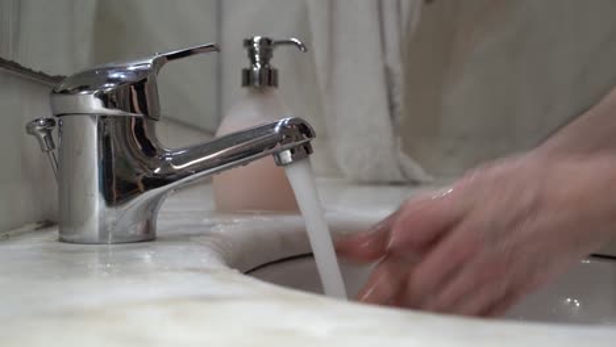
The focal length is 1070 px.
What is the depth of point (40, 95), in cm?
73.9
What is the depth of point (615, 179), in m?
0.56
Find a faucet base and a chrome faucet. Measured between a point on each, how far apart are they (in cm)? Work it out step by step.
Faucet base: at (109, 233), depth ≈ 63.6 cm
Chrome faucet: at (133, 153), depth ≈ 64.2 cm
Offset across the image ≈ 5.0 cm
Depth offset = 64.2 − 63.6 = 0.6 cm
Total distance = √(offset across the image² + depth offset²) = √(5.0² + 0.6²) = 5.0 cm
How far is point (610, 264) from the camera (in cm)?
80.9
